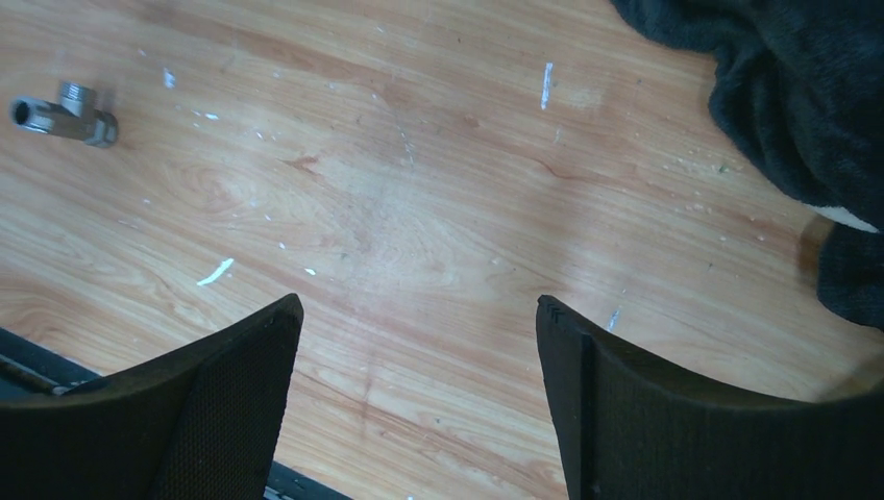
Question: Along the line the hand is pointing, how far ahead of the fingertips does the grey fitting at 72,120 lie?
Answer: Estimated 166 millimeters.

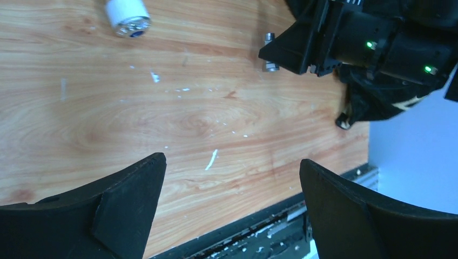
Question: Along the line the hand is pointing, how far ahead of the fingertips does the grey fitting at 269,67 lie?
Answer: Estimated 229 millimeters.

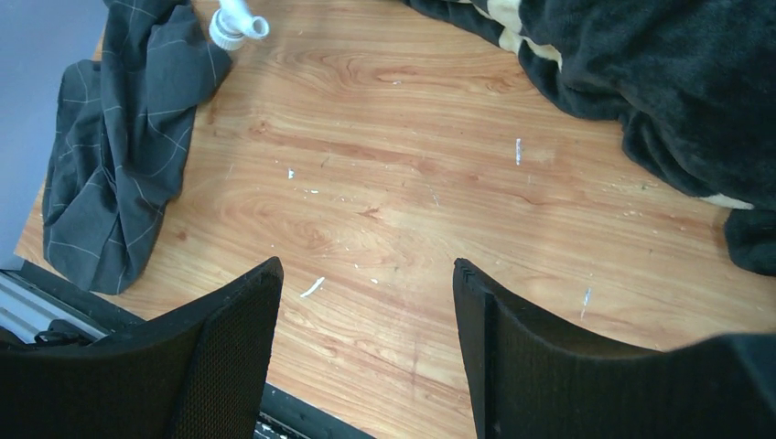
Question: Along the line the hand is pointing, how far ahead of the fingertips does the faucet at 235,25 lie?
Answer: Estimated 313 millimeters.

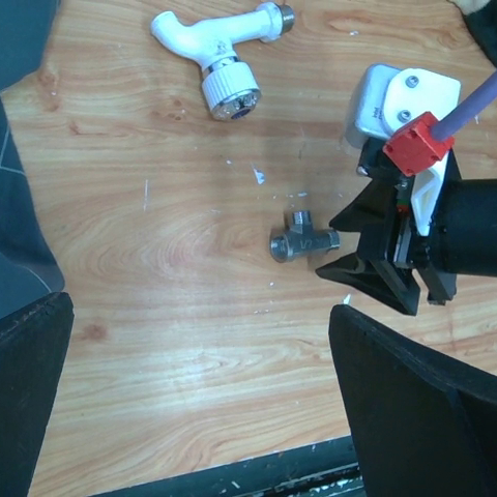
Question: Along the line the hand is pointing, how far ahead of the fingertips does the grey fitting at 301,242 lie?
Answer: Estimated 148 millimeters.

